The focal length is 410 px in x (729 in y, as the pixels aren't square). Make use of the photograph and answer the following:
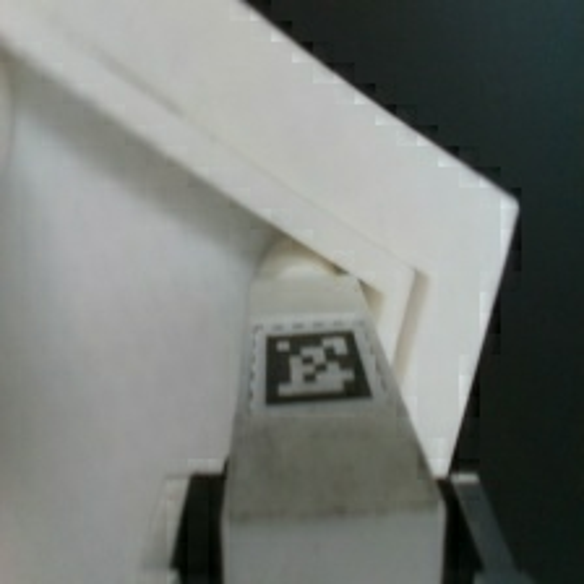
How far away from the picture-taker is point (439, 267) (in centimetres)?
12.3

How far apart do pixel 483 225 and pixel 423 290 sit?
2.0cm

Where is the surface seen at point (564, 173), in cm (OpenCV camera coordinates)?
(9.6, -2.3, 14.8)

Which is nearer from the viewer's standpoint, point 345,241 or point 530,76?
point 345,241

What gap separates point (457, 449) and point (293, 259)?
82mm

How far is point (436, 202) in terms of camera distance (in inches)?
4.71

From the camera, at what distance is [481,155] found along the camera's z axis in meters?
0.145

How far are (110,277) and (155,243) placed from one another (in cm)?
1.7

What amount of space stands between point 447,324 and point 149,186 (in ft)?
0.328

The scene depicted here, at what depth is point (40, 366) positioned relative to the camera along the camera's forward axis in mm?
147

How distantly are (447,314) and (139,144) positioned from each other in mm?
104

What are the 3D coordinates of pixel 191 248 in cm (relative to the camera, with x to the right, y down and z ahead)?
(-3.6, -0.8, 14.3)

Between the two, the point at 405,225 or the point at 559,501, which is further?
the point at 559,501

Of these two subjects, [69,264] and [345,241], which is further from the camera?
[69,264]

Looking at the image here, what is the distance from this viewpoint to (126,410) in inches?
5.94

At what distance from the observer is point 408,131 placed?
0.382ft

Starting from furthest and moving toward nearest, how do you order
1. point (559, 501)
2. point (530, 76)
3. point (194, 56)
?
point (559, 501)
point (530, 76)
point (194, 56)

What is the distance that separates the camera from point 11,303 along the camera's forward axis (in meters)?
0.143

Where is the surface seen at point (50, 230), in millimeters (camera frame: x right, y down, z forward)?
(-83, -11, 140)

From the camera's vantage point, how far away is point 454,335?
12.6 centimetres

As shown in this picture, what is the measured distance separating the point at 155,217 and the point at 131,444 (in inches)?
1.94

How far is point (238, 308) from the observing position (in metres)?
0.148

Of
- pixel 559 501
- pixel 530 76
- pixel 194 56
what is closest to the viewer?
pixel 194 56
